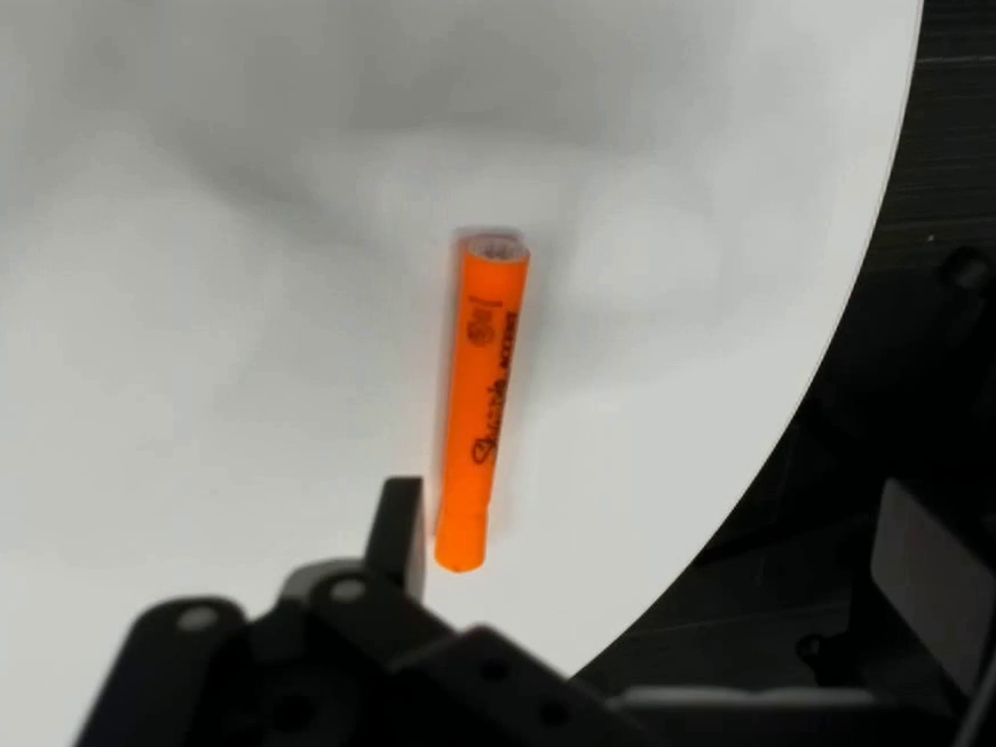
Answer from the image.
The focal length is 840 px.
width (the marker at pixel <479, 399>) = 0.017 m
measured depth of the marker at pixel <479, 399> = 0.238 m
